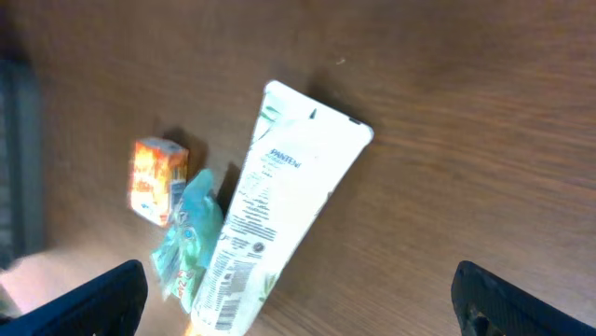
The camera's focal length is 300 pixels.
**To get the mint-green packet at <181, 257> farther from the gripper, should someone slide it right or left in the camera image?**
left

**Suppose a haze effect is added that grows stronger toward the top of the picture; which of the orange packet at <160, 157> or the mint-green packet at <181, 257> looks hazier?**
the orange packet

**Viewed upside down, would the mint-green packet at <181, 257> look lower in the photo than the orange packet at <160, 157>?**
no

